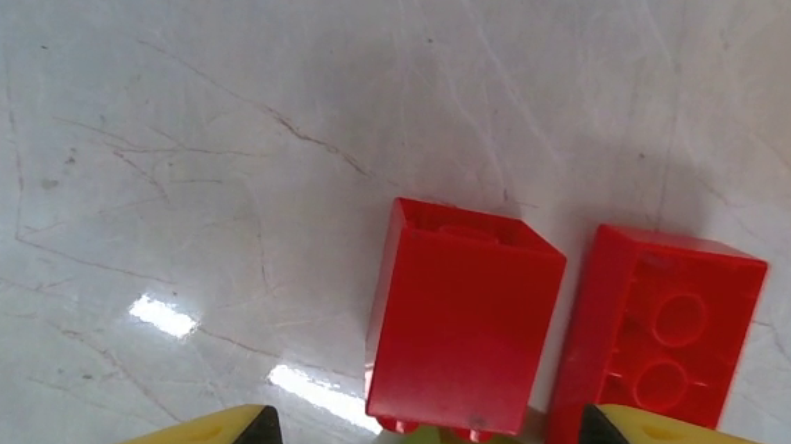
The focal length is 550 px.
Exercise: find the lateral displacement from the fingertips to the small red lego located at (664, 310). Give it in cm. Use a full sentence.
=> The horizontal offset in the image from the tool tip to the small red lego located at (664, 310) is 5.0 centimeters to the right.
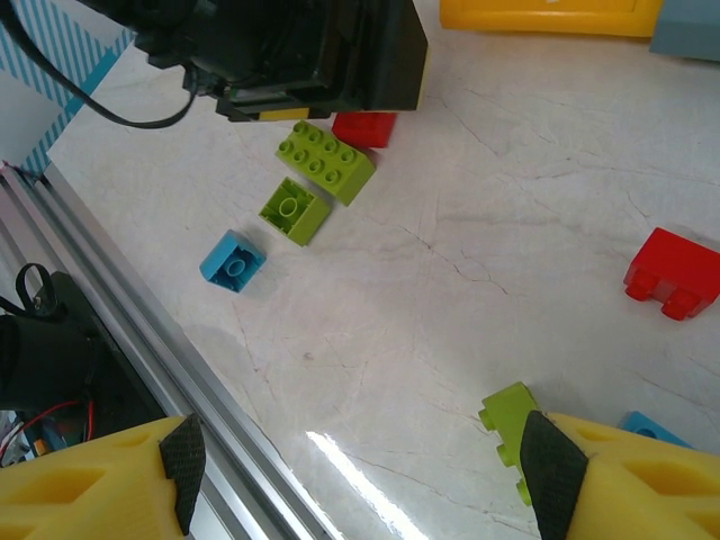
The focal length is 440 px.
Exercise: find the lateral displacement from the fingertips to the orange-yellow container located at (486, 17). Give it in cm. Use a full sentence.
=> The horizontal offset in the image from the tool tip to the orange-yellow container located at (486, 17) is 7.3 centimeters to the right.
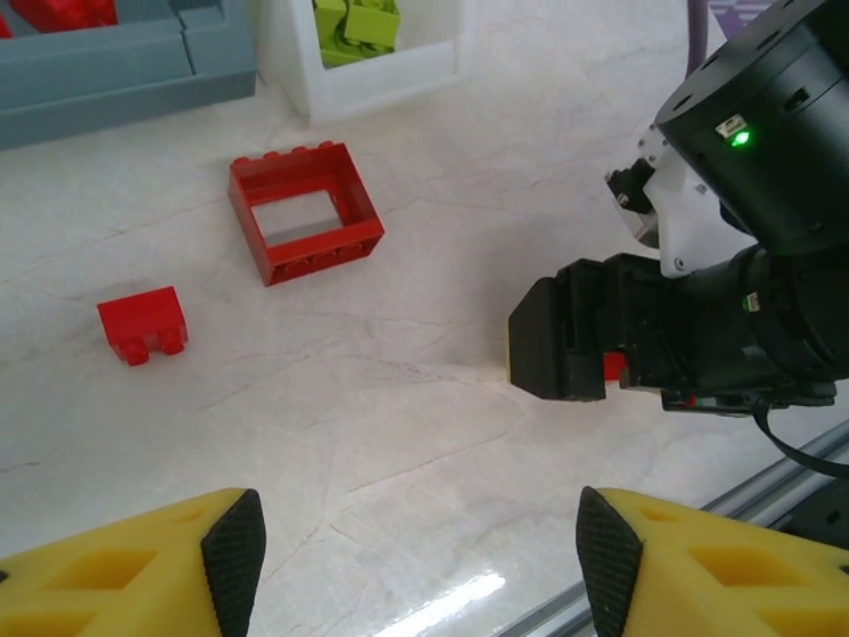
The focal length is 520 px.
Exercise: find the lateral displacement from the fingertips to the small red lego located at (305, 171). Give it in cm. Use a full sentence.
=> The horizontal offset in the image from the tool tip to the small red lego located at (305, 171) is 6.2 centimeters to the left.
